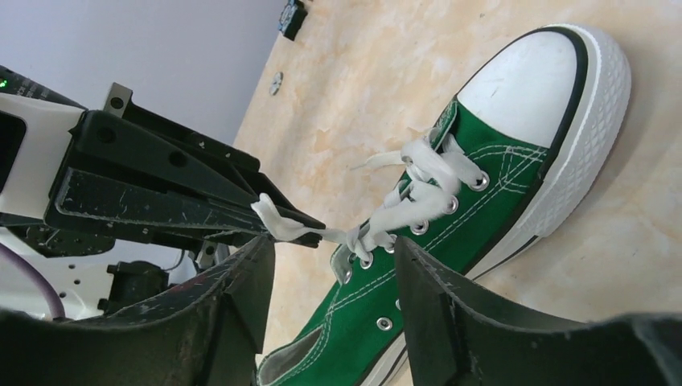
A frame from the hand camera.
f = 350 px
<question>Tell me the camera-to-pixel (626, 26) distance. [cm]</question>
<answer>Around 16.7 cm</answer>
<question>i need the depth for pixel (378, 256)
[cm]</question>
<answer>Around 18.0 cm</answer>
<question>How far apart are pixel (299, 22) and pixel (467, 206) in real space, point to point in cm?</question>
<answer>Around 47.8 cm</answer>
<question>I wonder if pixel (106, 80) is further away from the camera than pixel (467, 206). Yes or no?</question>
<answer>Yes</answer>
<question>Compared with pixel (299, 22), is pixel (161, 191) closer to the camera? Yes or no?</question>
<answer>Yes</answer>
